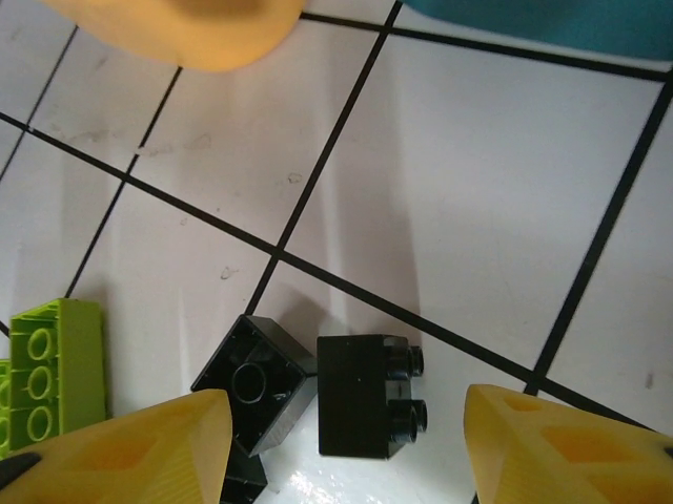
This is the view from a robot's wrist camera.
Suppose I rotate this shot 90° counterclockwise to make it portrait. Will the lime lego at pixel (53, 368) sit lower or higher in the frame than the black lego at pixel (363, 397)? lower
Counting items across the picture from one side, which side, right or left, should you count from for the black lego at pixel (363, 397) to be counted before the lime lego at pixel (53, 368)? right
